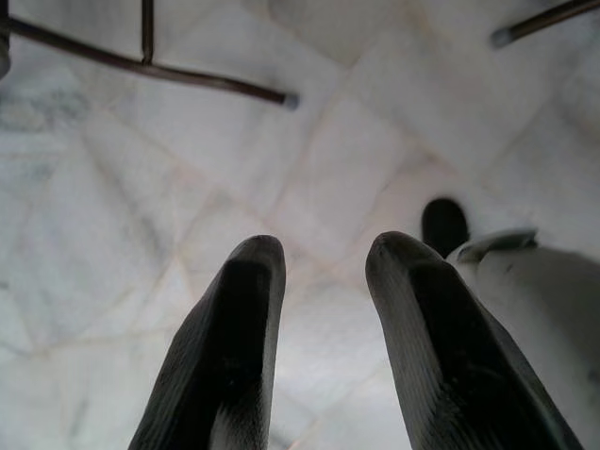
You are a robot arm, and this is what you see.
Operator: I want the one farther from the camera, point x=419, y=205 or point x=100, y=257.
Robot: Point x=100, y=257
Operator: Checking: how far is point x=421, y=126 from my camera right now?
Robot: 61.7 centimetres
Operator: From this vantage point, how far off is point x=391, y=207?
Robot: 63.3 centimetres
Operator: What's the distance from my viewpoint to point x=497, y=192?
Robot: 60.0 centimetres
